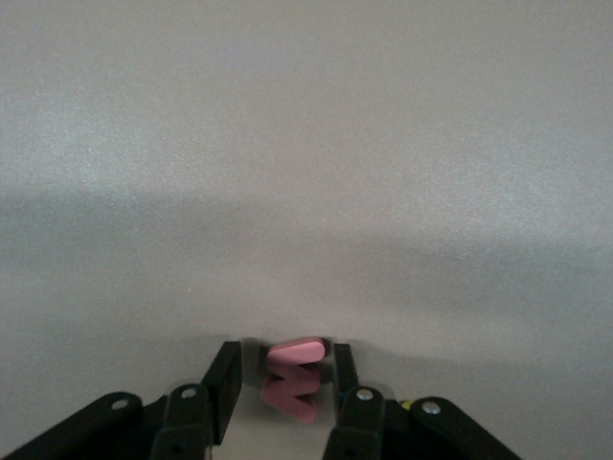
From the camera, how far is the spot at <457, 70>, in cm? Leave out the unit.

15.6

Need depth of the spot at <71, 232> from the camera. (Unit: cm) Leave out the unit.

15.9

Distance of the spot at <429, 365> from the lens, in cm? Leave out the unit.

16.3

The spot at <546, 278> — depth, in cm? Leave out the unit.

16.1

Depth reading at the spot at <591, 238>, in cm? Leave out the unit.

16.0

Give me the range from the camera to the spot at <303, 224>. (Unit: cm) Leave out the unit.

15.9

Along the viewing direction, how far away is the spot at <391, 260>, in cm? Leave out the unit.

16.0

